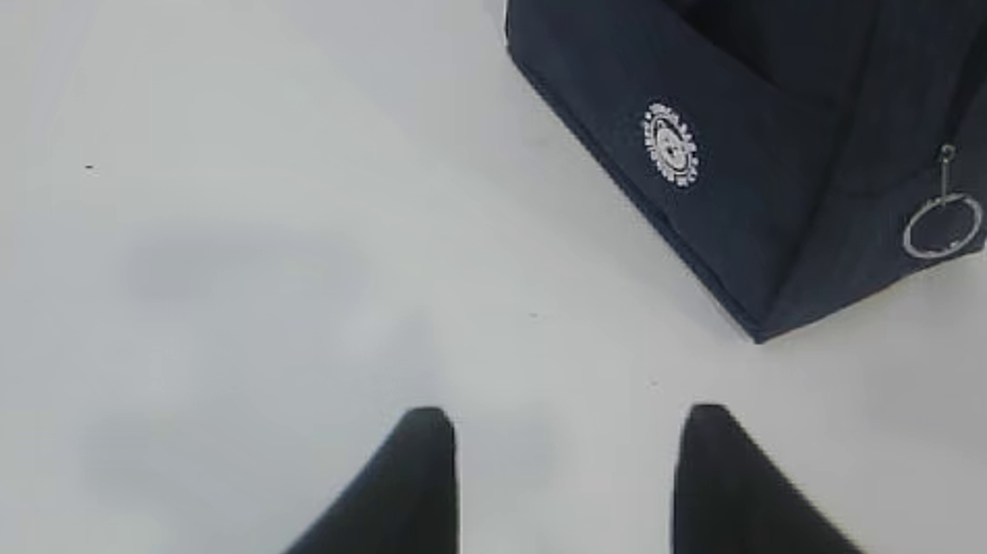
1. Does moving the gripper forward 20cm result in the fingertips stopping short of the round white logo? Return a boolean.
true
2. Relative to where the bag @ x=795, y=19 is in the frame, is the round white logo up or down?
down
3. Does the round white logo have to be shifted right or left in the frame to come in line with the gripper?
left
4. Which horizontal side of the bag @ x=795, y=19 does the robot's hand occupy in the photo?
left
